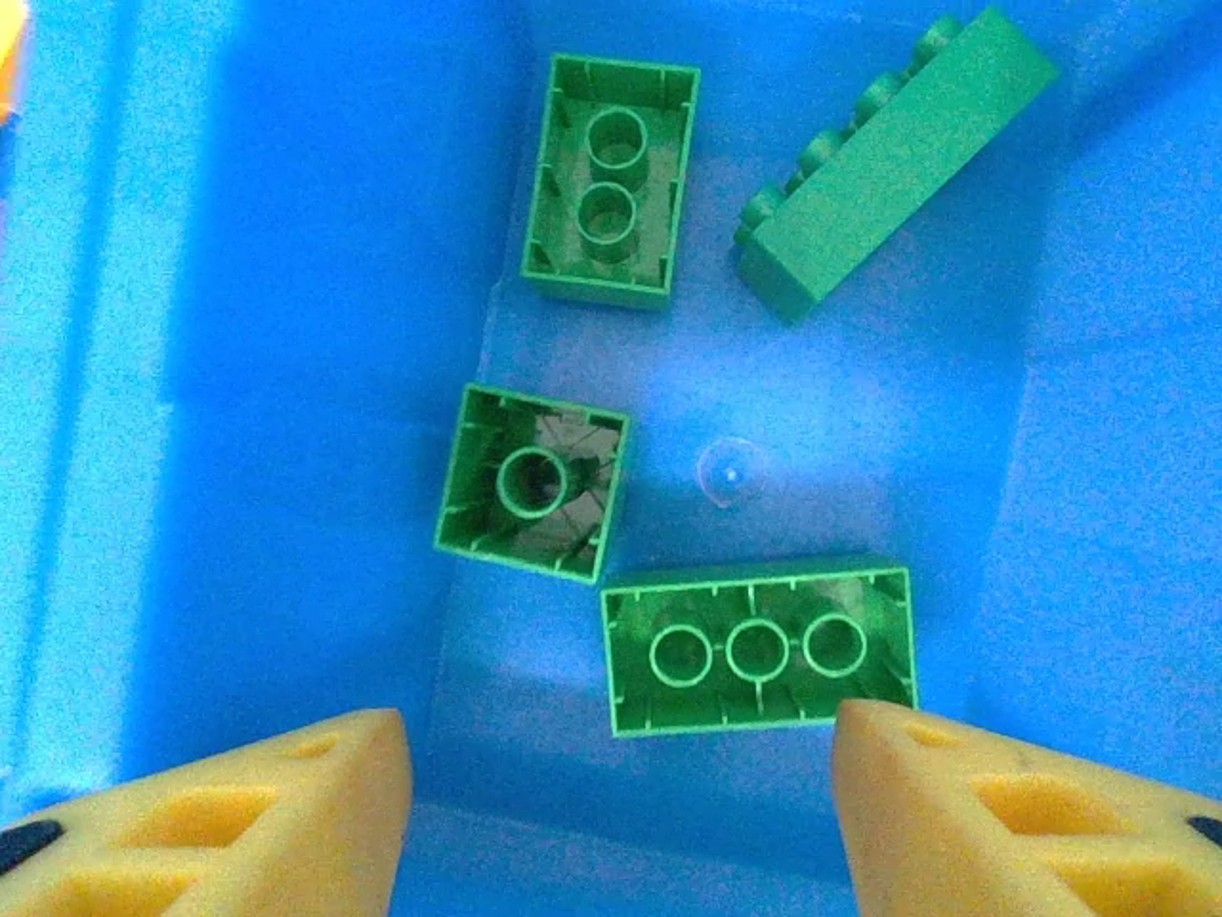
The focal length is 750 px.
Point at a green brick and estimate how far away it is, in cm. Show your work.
Location: (617, 115)
Edge pixels: (593, 300), (625, 61)
Apparent size = sqrt((625 - 593)^2 + (300 - 61)^2) = 241 px
Real size ≈ 4.8 cm
Depth = focal length * real size / apparent size = 750 * 4.8 / 241 = 14.9 cm
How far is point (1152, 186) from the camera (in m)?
0.134
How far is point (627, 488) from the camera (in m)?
0.177
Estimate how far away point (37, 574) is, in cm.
7.4
